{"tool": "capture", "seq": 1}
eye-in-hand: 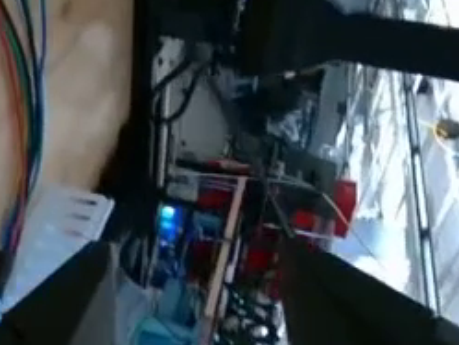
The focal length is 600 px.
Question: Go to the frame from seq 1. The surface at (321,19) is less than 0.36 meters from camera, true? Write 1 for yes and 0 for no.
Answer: 0

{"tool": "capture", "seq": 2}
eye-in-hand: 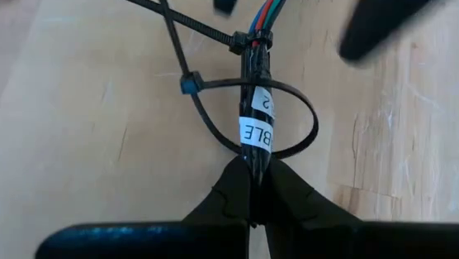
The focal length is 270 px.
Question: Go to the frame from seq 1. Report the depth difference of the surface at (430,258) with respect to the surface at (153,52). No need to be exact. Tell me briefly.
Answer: Estimated 3.38 meters.

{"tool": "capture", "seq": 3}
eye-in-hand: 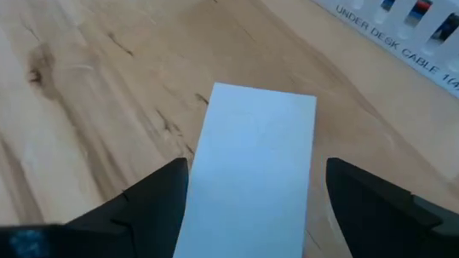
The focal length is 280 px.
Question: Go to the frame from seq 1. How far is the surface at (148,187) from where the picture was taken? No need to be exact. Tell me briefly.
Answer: Estimated at 0.62 meters.

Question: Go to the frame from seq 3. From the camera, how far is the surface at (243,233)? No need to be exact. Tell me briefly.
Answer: Somewhere near 0.10 meters.

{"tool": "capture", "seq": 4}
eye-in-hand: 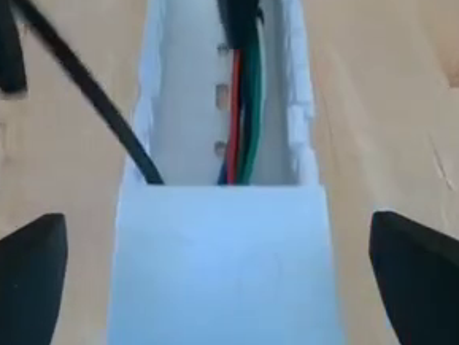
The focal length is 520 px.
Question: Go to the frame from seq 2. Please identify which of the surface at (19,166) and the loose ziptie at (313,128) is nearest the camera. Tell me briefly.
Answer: The surface at (19,166) sits closer.

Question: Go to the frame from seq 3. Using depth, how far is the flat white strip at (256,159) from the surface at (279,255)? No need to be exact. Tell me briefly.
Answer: roughly 0.04 meters

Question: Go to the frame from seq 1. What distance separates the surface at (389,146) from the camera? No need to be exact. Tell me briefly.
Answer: Close to 4.10 meters.

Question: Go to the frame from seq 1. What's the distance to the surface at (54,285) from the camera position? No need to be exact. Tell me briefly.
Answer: Maybe 0.08 meters.

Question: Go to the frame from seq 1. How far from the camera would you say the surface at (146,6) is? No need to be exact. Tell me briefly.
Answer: 0.53 meters, roughly.

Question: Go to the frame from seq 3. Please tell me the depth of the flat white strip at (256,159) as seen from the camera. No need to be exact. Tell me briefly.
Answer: It's 0.11 meters away.

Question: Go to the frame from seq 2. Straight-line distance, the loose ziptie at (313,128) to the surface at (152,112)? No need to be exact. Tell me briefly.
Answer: I'd say 0.07 meters.

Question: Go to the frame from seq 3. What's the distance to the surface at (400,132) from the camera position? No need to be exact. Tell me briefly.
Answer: I'd estimate 0.13 meters.

